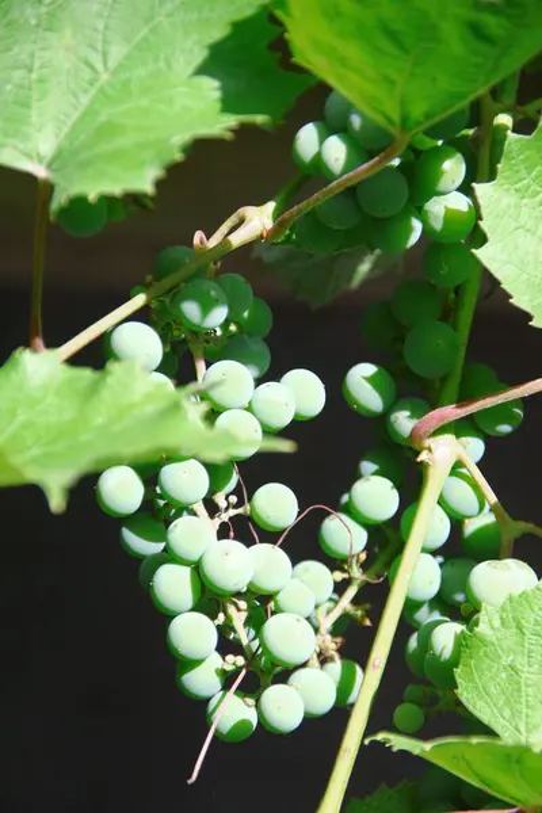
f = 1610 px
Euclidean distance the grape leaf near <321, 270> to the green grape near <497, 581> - 14.3 cm
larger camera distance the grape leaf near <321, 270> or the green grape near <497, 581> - The grape leaf
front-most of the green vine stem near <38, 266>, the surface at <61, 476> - The surface at <61, 476>
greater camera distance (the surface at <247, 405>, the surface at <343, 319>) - The surface at <343, 319>
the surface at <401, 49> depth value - 34.6 cm
